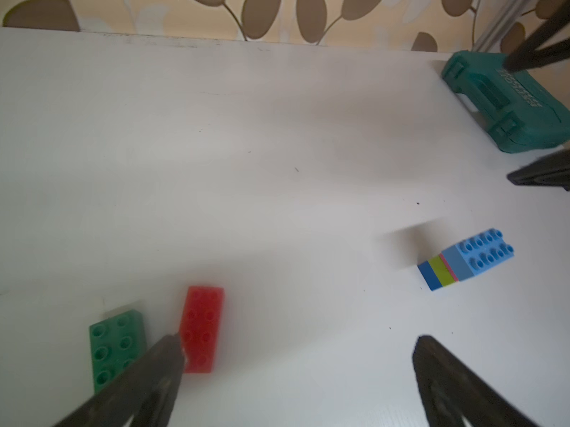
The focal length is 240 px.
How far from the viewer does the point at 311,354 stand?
22.8 centimetres

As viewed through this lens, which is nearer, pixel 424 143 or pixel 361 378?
pixel 361 378

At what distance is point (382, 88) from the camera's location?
1.529 ft

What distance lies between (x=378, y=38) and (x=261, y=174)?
1.626 feet

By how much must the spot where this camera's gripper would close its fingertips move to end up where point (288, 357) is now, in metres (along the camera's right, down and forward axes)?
(-0.002, 0.076, 0.129)

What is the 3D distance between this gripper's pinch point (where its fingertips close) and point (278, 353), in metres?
0.149

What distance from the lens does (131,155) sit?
0.986ft

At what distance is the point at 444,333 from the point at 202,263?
0.900ft

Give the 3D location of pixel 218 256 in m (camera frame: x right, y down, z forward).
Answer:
(-0.070, 0.042, 0.259)

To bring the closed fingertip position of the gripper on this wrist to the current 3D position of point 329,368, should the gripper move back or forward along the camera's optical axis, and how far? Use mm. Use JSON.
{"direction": "forward", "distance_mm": 130}

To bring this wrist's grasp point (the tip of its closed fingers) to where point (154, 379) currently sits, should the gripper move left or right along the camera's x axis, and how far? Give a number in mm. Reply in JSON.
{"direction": "left", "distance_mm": 48}

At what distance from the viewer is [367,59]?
20.14 inches

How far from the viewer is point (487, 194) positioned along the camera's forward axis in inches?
14.75

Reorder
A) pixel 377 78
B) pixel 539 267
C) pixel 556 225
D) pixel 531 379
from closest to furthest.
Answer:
pixel 531 379 < pixel 539 267 < pixel 556 225 < pixel 377 78

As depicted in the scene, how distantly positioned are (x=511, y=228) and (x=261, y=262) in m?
0.386

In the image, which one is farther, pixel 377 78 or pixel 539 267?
pixel 377 78

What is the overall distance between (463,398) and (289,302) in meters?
0.192

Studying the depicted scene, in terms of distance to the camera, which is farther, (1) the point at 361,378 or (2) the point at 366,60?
(2) the point at 366,60

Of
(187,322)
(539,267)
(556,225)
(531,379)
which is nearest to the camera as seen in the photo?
(187,322)

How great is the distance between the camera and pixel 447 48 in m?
0.633

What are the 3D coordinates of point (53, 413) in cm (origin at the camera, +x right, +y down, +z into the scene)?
(-17.0, 13.8, 18.7)

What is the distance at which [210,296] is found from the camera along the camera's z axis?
0.220 m

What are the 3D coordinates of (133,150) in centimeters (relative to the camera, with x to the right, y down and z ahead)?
(-18.5, -7.3, 30.4)

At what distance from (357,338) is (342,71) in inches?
17.77

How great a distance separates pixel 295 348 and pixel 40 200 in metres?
0.293

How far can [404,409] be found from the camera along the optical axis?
218 mm

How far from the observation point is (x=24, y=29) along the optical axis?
1.233 ft
